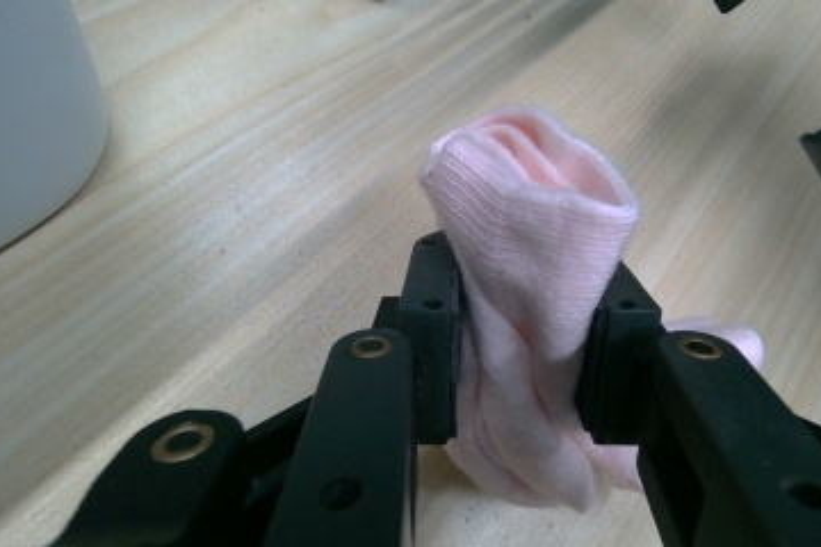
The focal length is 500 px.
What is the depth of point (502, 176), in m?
0.081
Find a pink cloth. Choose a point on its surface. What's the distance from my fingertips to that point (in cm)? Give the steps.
Where the fingertips would meet: at (518, 282), depth ≈ 11.2 cm
Pink cloth: at (532, 199), depth ≈ 7.7 cm
Forward = object depth - fingertip depth = 7.7 - 11.2 = -3.5 cm
Right of the fingertips ≈ -0.1 cm
Down from the fingertips ≈ -1.4 cm
Straight-line distance = sqrt(forward^2 + right^2 + down^2) = sqrt((-3.5)^2 + (-0.1)^2 + (-1.4)^2) = 3.8 cm
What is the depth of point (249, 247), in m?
0.121
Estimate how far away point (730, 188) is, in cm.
18.9
